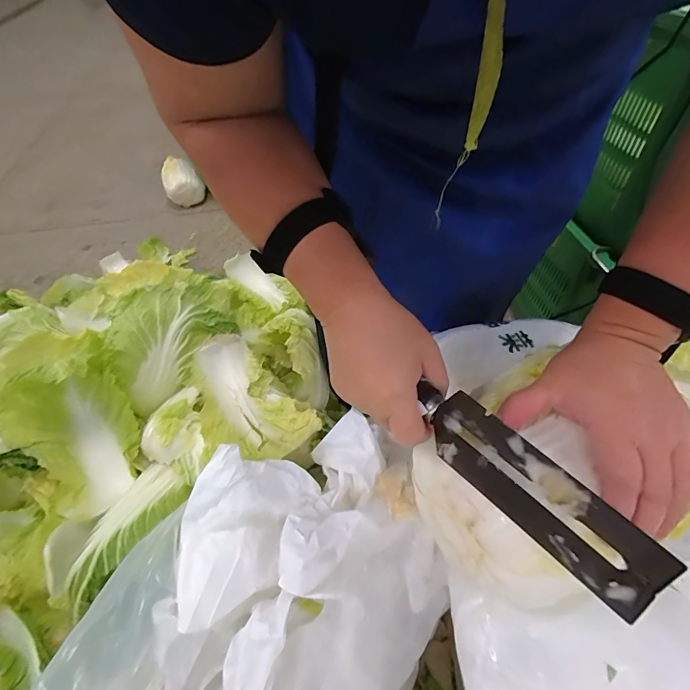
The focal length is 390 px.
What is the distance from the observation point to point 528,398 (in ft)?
0.94

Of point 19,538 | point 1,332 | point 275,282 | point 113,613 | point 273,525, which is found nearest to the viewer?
point 113,613

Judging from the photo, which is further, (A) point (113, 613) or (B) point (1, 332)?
(B) point (1, 332)

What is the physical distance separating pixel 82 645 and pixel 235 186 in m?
0.48

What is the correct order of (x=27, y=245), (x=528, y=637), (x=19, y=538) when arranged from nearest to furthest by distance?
1. (x=528, y=637)
2. (x=19, y=538)
3. (x=27, y=245)

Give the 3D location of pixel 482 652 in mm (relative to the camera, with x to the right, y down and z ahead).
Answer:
(116, 259, 330)

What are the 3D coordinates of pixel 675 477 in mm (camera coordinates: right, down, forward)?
(209, 84, 248)

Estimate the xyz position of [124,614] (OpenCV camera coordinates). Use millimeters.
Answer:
(-236, 288, 419)

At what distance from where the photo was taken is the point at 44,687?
1.297ft

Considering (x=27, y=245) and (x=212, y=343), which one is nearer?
(x=212, y=343)

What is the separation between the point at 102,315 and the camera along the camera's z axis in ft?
2.56

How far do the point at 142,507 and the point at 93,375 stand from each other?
223 mm

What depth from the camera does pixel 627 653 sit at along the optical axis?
302 mm

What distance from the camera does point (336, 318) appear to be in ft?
0.96

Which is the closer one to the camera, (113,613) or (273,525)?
(113,613)

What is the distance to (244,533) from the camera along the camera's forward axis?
505 millimetres

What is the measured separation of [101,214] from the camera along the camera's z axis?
1556 mm

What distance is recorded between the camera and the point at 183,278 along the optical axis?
0.97 meters

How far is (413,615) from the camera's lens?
1.442 feet

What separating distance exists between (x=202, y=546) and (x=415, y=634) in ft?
0.88

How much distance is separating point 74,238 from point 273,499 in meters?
1.38

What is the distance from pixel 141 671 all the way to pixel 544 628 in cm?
40.2

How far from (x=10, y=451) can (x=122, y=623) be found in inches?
12.73
